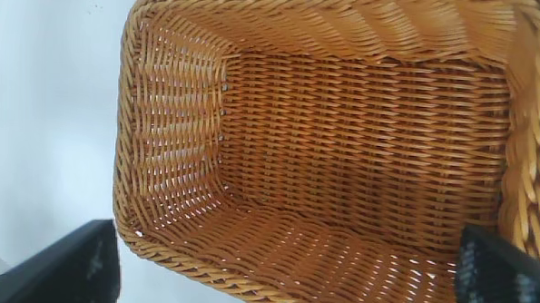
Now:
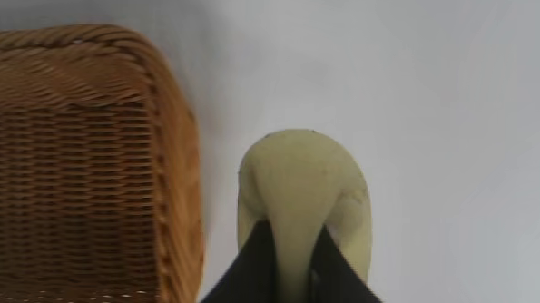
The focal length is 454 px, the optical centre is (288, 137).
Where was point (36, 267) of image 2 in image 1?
[325, 210]
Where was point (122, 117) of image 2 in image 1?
[440, 75]
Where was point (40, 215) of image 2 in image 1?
[336, 162]
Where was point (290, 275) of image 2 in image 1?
moved
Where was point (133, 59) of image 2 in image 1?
[535, 4]
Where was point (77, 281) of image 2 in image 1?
[362, 233]
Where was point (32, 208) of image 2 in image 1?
[329, 154]
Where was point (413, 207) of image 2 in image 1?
out of view
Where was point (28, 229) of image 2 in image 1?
[322, 173]
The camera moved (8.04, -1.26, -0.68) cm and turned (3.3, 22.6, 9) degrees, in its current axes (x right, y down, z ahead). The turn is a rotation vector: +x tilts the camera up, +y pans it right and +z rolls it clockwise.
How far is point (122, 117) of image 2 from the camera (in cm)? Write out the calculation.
In image 1: (440, 75)
Lens distortion: small
Corrected for the turn = (440, 75) rotated by (-3.3, -22.6, -9) degrees = (247, 96)
Disparity in x = 247 - 122 = 125 px
Pixels from centre = 247 - 288 = -41 px
Depth = (focal length * move right - pixels from centre * move ahead) / disparity = (454 * 8.04 - (-41) * (-0.68)) / 125 = (3650.16 - 27.88) / 125 = 3622.28 / 125 = 29.0 cm
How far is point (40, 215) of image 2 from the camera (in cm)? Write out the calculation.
In image 1: (336, 162)
Lens distortion: small
Corrected for the turn = (336, 162) rotated by (-3.3, -22.6, -9) degrees = (159, 196)
Disparity in x = 159 - 40 = 119 px
Pixels from centre = 159 - 288 = -129 px
Depth = (focal length * move right - pixels from centre * move ahead) / disparity = (454 * 8.04 - (-129) * (-0.68)) / 119 = (3650.16 - 87.72) / 119 = 3562.44 / 119 = 29.9 cm
